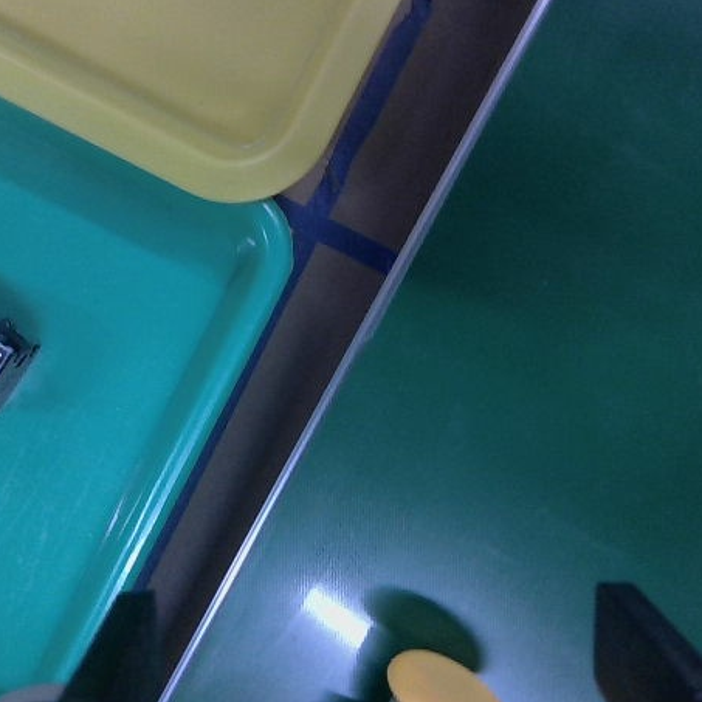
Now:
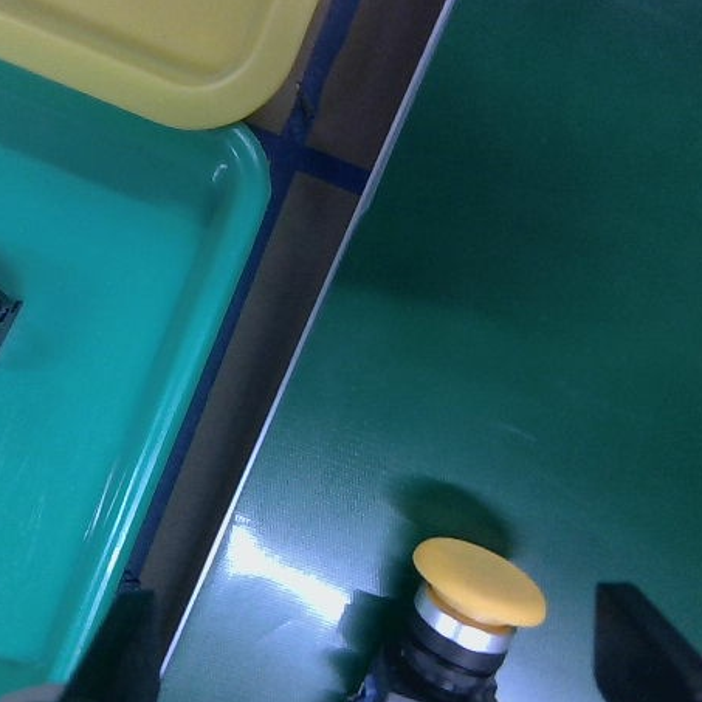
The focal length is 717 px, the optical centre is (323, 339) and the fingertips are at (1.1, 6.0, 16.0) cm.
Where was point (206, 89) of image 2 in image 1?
[241, 164]
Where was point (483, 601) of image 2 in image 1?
out of view
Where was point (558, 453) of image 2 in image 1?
[535, 578]
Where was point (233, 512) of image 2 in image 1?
[239, 565]
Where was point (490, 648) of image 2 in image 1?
out of view
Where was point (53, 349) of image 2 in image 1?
[66, 394]
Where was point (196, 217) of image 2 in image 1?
[217, 279]
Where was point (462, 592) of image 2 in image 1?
out of view
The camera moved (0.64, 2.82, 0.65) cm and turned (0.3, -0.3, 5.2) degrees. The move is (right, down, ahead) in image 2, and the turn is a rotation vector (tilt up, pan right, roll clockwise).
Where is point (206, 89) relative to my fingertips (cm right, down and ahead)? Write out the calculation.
Match in image 1: (241, 164)
Lens distortion: small
Without the rotation = (241, 164) rotated by (-0.3, 0.3, -5.2) degrees = (230, 176)
Shift in y = 176 - 89 = 87 px
Pixels from centre = 176 - 339 = -163 px
Depth = (focal length · move down - pixels from centre · move ahead) / shift = (717 · 2.82 - (-163) · 0.65) / 87 = (2021.94 - (-105.95)) / 87 = 2127.89 / 87 = 24.5 cm
Right of the camera = (x - centre x) · depth / focal length = (206 - 323) · 24.5 / 717 = -4.0 cm
Down from the camera = (y - centre y) · depth / focal length = (89 - 339) · 24.5 / 717 = -8.5 cm
From the fingertips = (right, down, depth) - fingertips = (-4.0, -8.5, 24.5) - (1.1, 6.0, 16.0) = (-5.1, -14.5, 8.5) cm
Is that point where the fingertips would close? no
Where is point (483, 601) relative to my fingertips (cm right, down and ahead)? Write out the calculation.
Match in image 1: out of view, so can't triangulate
Depth ≈ 19.6 cm
Right of the camera = (x - centre x) · depth / focal length = (483 - 323) · 19.6 / 717 = 4.4 cm
Down from the camera = (y - centre y) · depth / focal length = (601 - 339) · 19.6 / 717 = 7.2 cm
From the fingertips = (right, down, depth) - fingertips = (4.4, 7.2, 19.6) - (1.1, 6.0, 16.0) = (3.3, 1.2, 3.6) cm
Is that point where the fingertips would close? no
